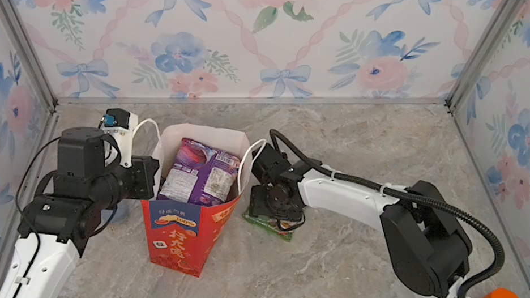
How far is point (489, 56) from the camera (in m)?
1.10
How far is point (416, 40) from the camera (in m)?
1.12
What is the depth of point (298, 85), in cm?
123.2
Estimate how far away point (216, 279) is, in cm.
90.2
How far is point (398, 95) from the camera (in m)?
1.26
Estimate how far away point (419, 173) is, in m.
1.08
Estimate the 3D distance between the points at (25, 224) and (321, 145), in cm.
80.0
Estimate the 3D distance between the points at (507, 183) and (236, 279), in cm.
71.6
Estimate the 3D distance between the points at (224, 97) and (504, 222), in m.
0.80
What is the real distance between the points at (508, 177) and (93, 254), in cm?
100.6
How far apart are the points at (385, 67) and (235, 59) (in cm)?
42.1
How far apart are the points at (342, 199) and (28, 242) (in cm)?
43.4
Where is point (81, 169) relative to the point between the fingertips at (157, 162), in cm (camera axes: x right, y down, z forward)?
-6.4, 0.1, -21.6
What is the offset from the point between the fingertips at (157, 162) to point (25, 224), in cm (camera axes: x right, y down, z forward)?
-11.5, 6.4, -26.2
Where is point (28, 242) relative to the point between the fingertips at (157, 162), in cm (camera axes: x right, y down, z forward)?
-10.4, 8.2, -27.8
